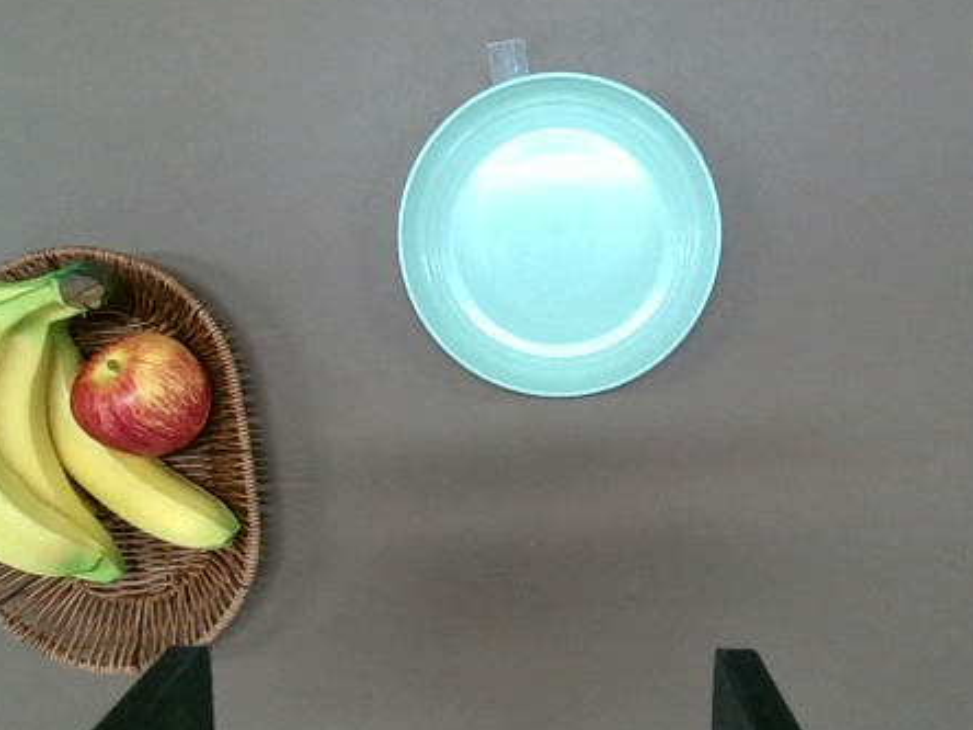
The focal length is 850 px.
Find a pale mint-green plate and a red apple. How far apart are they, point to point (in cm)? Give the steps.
Pale mint-green plate: at (559, 233), depth ≈ 54.0 cm
Red apple: at (141, 391), depth ≈ 49.7 cm
Difference across the image ≈ 26.6 cm
Depth difference = 54.0 - 49.7 = 4.3 cm
Total distance = √(difference across the image² + depth difference²) = √(26.6² + 4.3²) = 26.9 cm
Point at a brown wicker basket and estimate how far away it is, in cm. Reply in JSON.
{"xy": [215, 590], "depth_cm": 55.6}
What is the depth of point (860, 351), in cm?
54.4
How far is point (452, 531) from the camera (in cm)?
56.9
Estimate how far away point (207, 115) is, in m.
0.55
